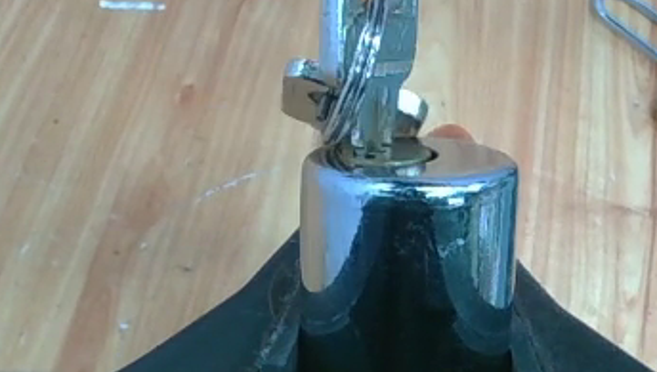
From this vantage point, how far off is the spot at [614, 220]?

32.3 cm

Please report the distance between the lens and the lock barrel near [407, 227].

8.3 cm

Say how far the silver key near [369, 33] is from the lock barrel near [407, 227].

2.2 cm

